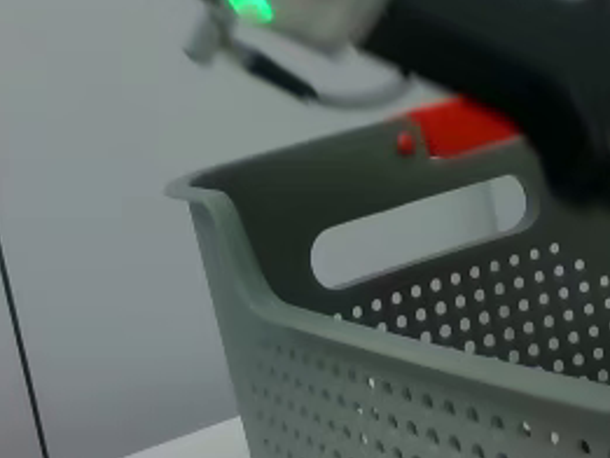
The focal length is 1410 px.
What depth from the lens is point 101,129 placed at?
35.02 inches

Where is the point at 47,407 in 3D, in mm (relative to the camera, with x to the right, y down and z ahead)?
(-164, 114, 908)

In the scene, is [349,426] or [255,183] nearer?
[349,426]

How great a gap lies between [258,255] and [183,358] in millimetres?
384

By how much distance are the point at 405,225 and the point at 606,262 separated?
0.324m

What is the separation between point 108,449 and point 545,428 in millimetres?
618

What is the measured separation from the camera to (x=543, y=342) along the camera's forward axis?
63.5 cm

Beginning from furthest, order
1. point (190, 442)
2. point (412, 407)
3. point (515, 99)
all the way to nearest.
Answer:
point (190, 442) > point (515, 99) > point (412, 407)

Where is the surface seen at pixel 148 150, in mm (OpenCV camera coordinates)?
(-100, -50, 902)

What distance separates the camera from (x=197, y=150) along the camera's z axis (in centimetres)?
91.2

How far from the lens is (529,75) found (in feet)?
1.620

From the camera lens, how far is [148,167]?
90.3 centimetres

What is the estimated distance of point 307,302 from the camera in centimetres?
57.9

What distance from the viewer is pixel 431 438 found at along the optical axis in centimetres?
39.1

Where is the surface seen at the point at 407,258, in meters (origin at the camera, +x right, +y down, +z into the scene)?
(0.070, 0.020, 0.976)

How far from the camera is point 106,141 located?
89.2 centimetres

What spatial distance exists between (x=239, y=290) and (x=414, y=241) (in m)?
0.519

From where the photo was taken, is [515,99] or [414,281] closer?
[515,99]

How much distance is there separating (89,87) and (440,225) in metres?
0.262

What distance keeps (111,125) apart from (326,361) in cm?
49.1

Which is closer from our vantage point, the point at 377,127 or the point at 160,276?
the point at 377,127

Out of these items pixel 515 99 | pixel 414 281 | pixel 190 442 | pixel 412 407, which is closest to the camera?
pixel 412 407

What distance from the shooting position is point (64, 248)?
2.936ft
